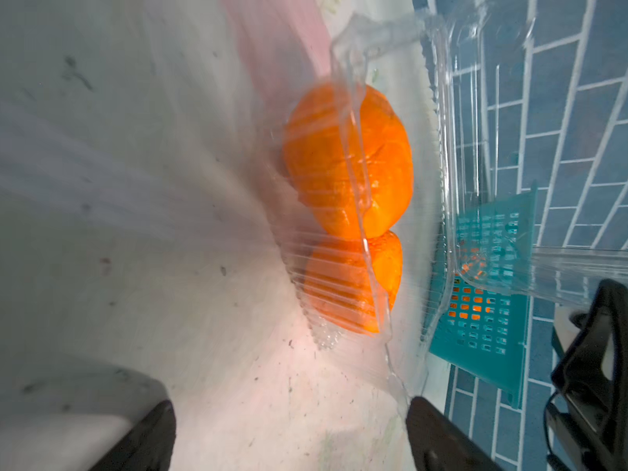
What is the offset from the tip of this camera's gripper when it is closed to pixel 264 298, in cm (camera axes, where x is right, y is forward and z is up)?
(-1.7, 3.4, 2.7)

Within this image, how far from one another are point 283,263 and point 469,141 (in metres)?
0.434

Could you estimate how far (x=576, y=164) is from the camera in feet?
1.433

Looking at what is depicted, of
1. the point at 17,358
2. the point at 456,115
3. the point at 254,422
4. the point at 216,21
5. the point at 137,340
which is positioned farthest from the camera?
the point at 456,115

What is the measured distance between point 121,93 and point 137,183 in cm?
2.4

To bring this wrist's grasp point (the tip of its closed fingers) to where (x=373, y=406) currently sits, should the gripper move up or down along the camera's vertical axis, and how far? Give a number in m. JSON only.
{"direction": "down", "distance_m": 0.095}

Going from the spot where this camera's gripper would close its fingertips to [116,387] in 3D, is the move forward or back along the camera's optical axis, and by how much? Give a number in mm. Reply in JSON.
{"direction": "back", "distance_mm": 18}

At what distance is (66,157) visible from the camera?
0.066 metres

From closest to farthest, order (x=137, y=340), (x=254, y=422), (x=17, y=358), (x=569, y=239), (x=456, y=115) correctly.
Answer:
1. (x=17, y=358)
2. (x=137, y=340)
3. (x=254, y=422)
4. (x=456, y=115)
5. (x=569, y=239)

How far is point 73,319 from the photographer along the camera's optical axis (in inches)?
2.60

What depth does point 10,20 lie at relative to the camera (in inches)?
2.30

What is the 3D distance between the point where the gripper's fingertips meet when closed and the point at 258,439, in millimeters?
56

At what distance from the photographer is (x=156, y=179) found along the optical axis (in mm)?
84

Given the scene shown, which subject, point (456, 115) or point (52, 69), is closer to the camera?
point (52, 69)

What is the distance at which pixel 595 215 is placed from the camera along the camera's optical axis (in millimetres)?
518

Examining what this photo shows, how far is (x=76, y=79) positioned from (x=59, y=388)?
7.8cm

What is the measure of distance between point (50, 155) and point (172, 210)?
3.3cm

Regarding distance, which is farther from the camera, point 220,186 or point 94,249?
point 220,186

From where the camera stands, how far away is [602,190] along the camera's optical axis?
1.534ft

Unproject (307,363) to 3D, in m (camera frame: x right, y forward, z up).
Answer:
(-0.004, 0.157, -0.073)

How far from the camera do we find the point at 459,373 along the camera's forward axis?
636 mm

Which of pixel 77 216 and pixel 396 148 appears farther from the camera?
pixel 396 148

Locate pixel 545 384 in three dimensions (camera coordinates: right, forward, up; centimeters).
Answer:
(47.0, 56.4, -28.7)

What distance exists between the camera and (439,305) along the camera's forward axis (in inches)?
15.06

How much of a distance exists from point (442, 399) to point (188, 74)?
664mm

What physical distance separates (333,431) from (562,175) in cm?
51.7

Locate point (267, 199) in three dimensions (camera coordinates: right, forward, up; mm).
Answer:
(-23, 125, 15)
